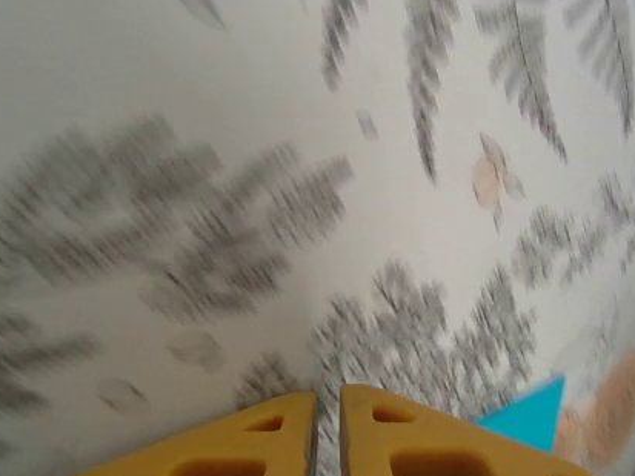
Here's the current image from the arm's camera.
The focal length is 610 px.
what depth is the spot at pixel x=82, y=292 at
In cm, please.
Estimated at 6.8cm.
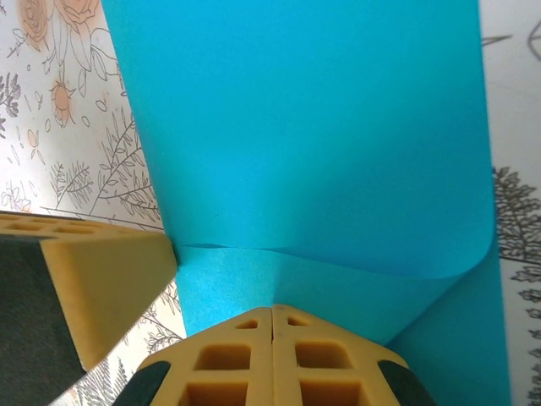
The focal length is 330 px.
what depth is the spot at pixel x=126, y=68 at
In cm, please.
Estimated at 10.7cm.
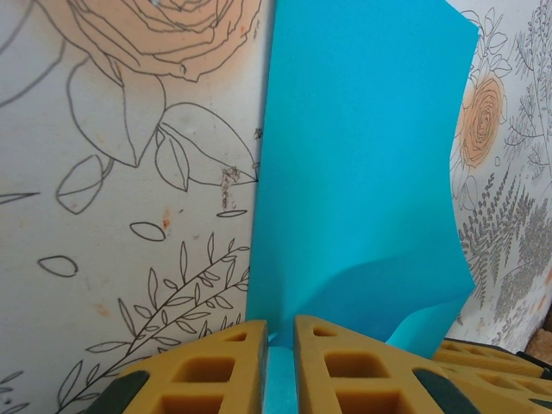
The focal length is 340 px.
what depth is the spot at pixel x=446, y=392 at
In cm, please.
Estimated at 5.6cm.
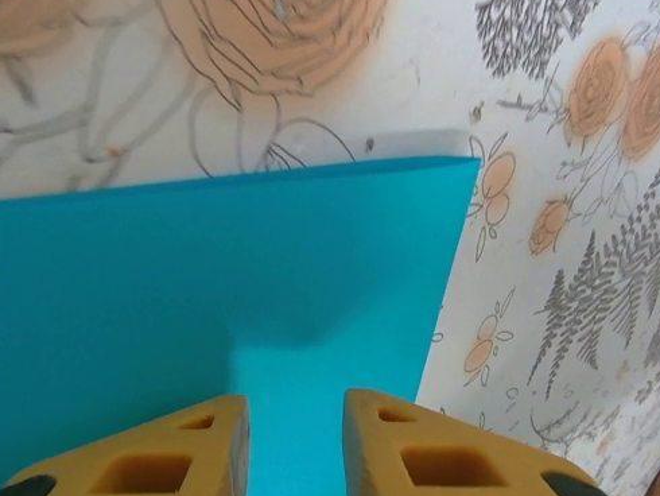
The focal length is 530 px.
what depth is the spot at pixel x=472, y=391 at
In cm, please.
Estimated at 17.6cm.
